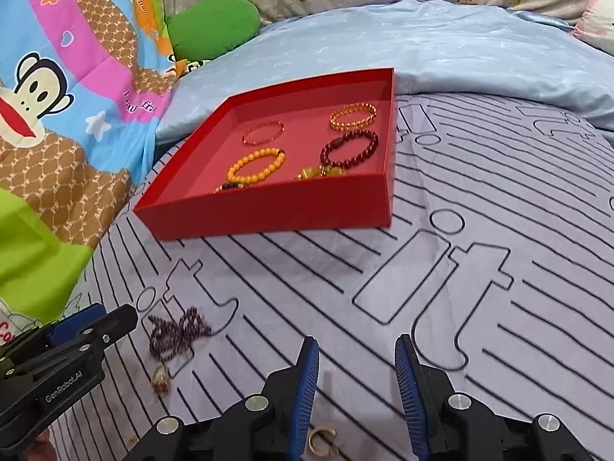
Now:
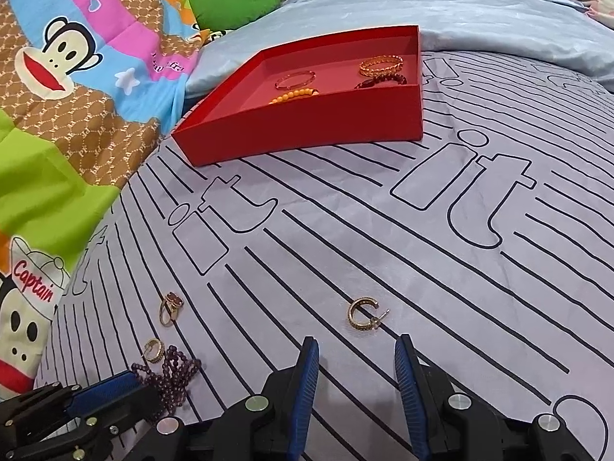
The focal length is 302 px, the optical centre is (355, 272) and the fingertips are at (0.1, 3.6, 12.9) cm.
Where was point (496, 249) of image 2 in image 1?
[460, 373]
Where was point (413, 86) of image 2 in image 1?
[381, 171]
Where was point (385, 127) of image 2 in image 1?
[350, 215]
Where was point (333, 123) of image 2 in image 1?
[296, 210]
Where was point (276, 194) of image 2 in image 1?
[237, 294]
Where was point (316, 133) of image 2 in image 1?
[279, 219]
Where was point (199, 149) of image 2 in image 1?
[160, 226]
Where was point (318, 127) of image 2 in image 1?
[281, 214]
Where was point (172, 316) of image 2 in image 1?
[161, 400]
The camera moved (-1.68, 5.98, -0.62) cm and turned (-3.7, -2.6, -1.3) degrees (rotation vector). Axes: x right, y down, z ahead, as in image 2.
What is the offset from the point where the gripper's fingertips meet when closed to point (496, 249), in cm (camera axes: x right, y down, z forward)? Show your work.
Match in image 1: (460, 373)
Lens distortion: too large to triangulate
Depth by eye ≈ 16.0 cm
Right of the camera ≈ 8.1 cm
Down from the camera ≈ -1.3 cm
From the fingertips = (right, down, depth) - fingertips = (8.1, -1.3, 16.0) - (0.1, 3.6, 12.9) = (8.0, -4.9, 3.1) cm
Between the fingers? no
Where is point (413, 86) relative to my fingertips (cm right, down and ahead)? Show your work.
Match in image 1: (381, 171)
Lens distortion: too large to triangulate
Depth by eye ≈ 18.0 cm
Right of the camera ≈ 4.1 cm
Down from the camera ≈ -13.0 cm
From the fingertips = (right, down, depth) - fingertips = (4.1, -13.0, 18.0) - (0.1, 3.6, 12.9) = (4.0, -16.6, 5.1) cm
Between the fingers? no
